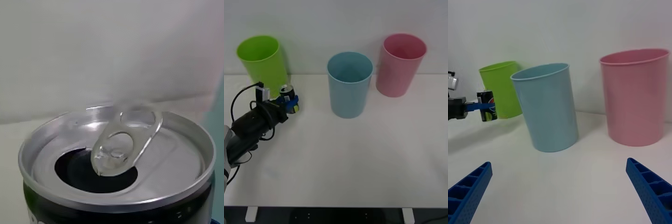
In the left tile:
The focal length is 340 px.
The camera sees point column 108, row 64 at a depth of 39 cm.
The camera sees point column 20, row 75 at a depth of 35 cm.
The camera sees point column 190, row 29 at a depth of 42 cm.
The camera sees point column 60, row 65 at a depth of 36 cm.
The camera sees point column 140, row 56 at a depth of 41 cm.
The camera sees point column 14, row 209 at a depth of 27 cm.
